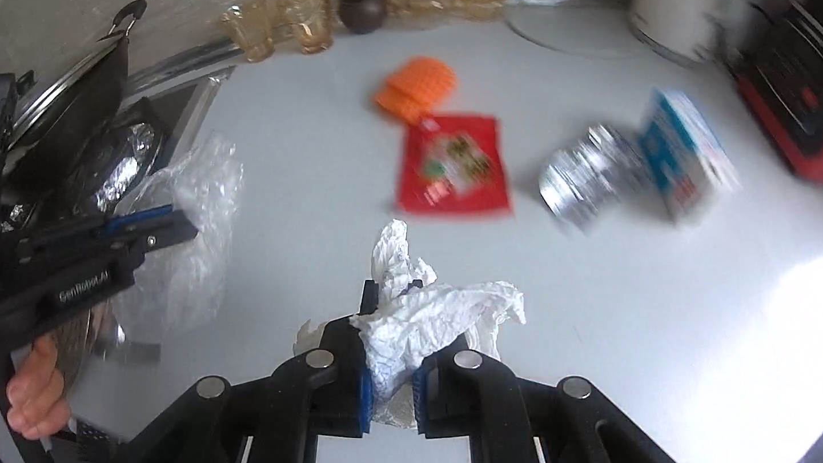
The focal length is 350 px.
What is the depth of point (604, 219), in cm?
25.2
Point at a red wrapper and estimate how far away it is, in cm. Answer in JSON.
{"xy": [451, 161], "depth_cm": 30.1}
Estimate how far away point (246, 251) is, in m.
0.29
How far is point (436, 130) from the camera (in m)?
0.32
